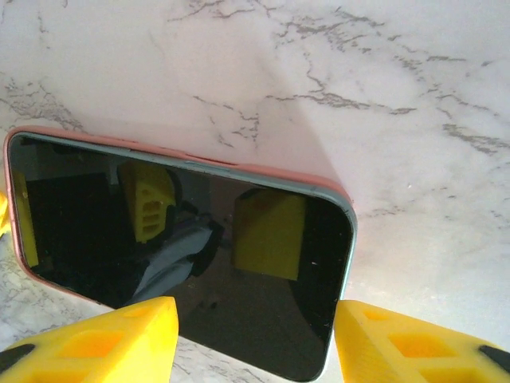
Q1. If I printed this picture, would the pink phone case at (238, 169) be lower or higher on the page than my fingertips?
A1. higher

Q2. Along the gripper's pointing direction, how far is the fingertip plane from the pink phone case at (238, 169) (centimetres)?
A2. 3.3 centimeters

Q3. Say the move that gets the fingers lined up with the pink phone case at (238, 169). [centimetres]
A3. left by 0.7 centimeters; up by 3.4 centimeters

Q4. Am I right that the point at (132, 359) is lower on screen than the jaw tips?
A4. yes

